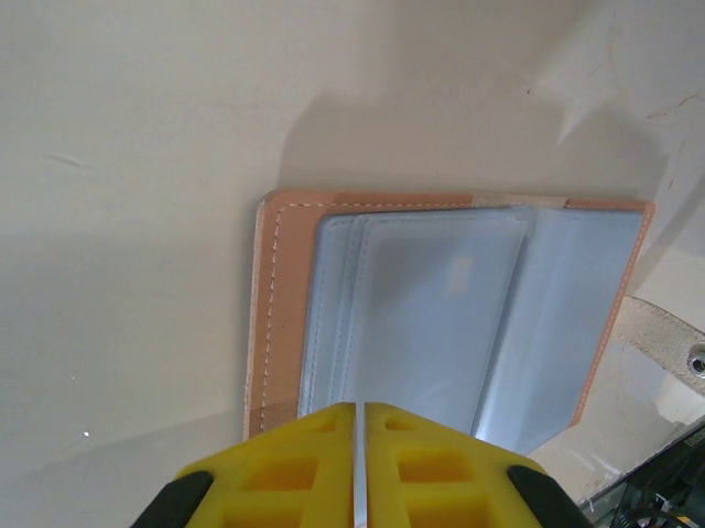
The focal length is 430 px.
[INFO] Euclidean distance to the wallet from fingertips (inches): 1.7
